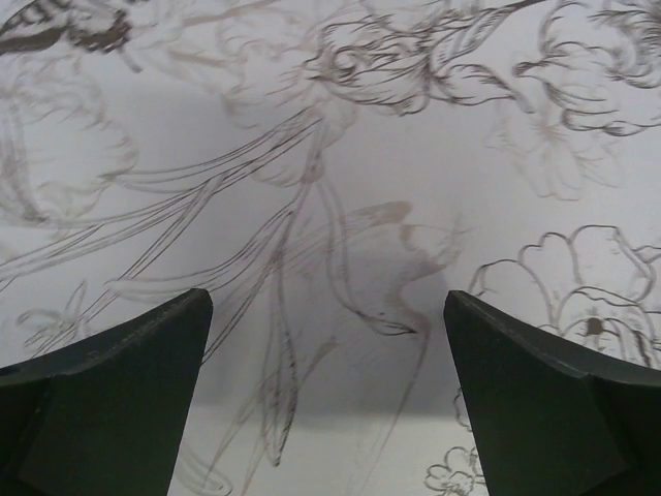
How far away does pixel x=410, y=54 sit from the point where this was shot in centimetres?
about 17 cm

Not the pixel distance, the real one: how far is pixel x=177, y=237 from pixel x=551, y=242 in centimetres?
about 15 cm

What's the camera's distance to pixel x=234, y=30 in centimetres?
about 17 cm

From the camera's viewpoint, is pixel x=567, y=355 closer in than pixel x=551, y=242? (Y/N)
Y

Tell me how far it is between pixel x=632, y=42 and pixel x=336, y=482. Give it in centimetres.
about 21 cm

